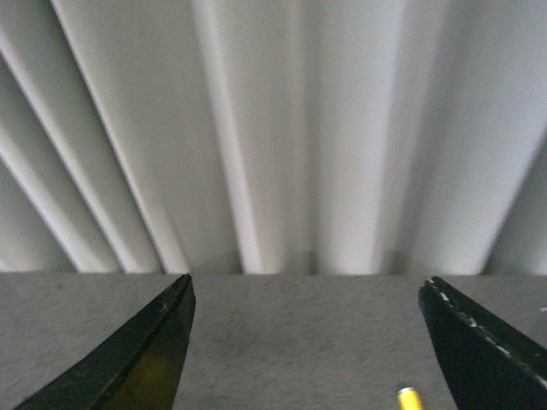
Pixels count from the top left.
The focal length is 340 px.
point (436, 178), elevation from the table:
123 millimeters.
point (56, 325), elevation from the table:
0 millimeters.
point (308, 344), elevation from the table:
0 millimeters.
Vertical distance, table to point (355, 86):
256 millimeters.
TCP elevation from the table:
289 millimeters.
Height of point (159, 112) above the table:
234 millimeters.
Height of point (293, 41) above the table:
286 millimeters.
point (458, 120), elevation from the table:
200 millimeters.
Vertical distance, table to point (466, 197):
117 millimeters.
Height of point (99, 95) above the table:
273 millimeters.
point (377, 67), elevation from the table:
276 millimeters.
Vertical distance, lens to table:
370 millimeters.
